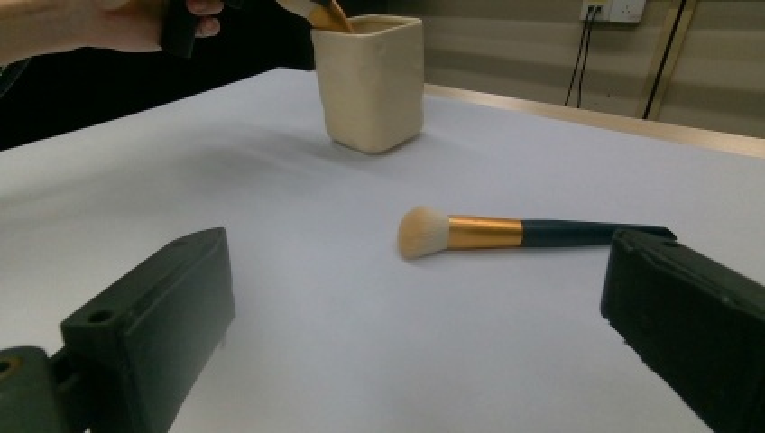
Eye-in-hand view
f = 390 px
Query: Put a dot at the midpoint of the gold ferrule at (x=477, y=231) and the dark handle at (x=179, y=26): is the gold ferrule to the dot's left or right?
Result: right
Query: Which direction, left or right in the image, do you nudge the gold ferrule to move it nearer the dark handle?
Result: left
